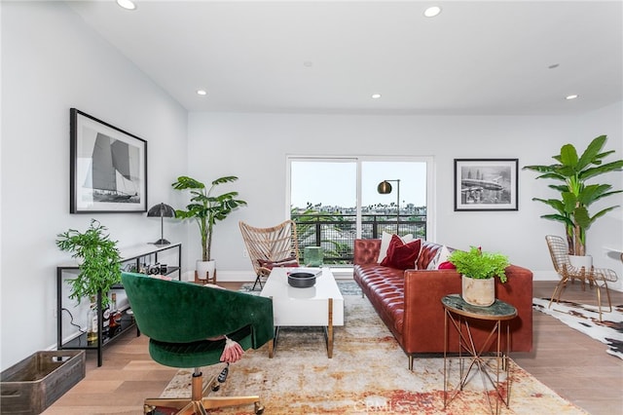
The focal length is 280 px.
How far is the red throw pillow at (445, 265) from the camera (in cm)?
225.1
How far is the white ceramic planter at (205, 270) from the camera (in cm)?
419.1
